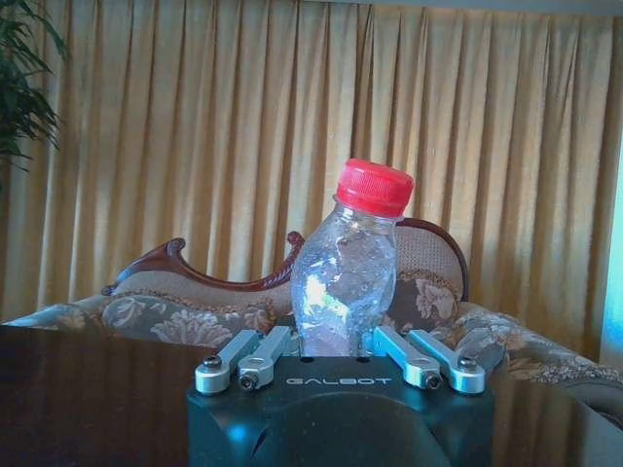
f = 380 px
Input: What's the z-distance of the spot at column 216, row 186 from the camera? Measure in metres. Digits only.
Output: 2.33
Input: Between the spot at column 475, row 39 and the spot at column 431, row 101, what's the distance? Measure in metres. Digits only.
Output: 0.45
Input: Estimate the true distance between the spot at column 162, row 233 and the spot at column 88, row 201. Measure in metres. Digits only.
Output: 0.51
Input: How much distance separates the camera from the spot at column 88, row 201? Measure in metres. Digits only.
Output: 2.38
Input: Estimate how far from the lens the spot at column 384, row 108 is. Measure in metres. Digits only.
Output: 2.29
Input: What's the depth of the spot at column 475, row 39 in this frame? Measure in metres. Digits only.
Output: 2.27
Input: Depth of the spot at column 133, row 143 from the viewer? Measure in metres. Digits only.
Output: 2.36
